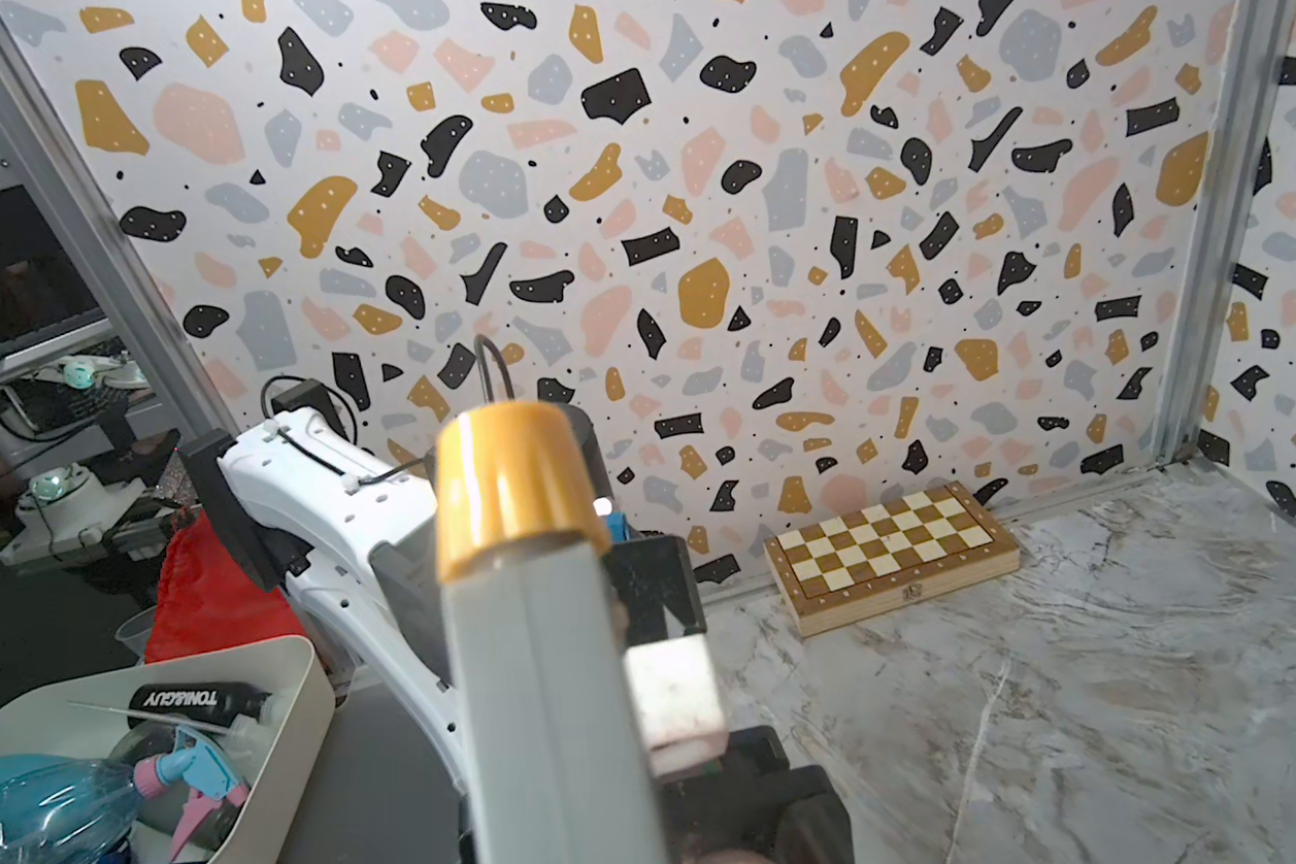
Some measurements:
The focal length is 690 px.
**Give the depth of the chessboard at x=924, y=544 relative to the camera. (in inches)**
29.1 in

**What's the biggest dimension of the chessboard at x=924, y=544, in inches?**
9.5 in

